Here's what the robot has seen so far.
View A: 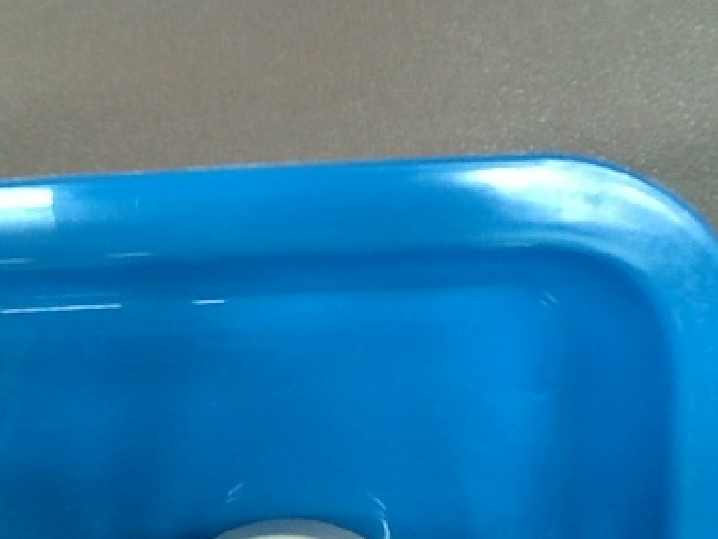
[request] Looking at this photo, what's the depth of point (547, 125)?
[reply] about 145 millimetres
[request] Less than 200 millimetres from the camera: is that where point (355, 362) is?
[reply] yep
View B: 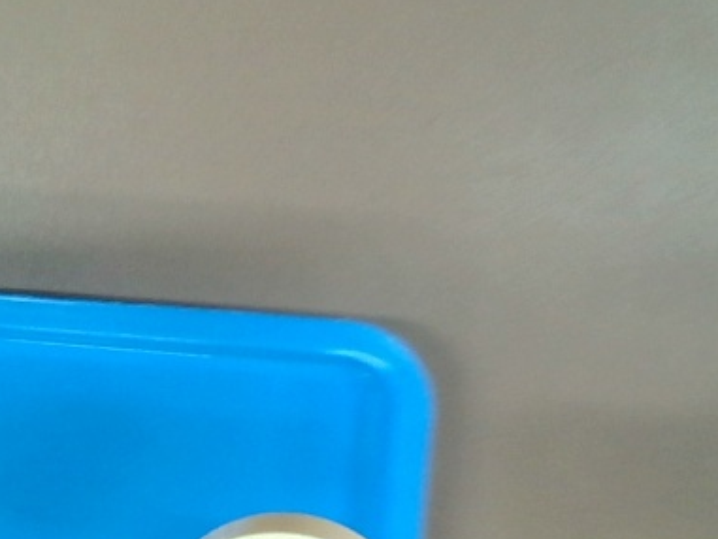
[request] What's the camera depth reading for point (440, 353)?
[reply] about 319 millimetres
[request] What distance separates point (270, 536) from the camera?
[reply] about 138 millimetres
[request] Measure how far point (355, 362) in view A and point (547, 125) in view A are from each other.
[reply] about 60 millimetres
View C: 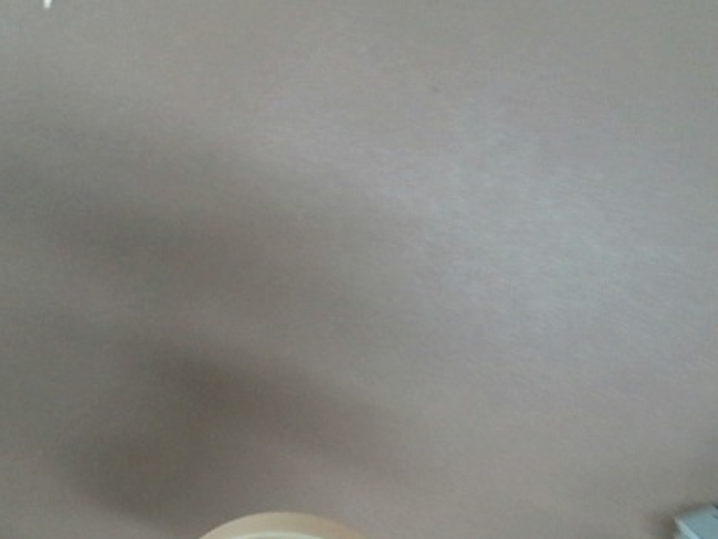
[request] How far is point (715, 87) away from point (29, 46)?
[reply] about 245 millimetres
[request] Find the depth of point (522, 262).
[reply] about 270 millimetres
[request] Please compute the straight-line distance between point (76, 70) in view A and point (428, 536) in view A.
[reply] about 118 millimetres
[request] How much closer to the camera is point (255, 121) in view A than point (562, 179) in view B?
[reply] 169 millimetres
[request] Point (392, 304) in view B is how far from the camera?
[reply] about 318 millimetres
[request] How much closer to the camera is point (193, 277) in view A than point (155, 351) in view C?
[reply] 130 millimetres
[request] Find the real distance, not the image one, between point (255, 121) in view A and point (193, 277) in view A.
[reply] about 33 millimetres
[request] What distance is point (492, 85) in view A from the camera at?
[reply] about 144 millimetres
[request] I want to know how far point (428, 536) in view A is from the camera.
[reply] about 149 millimetres
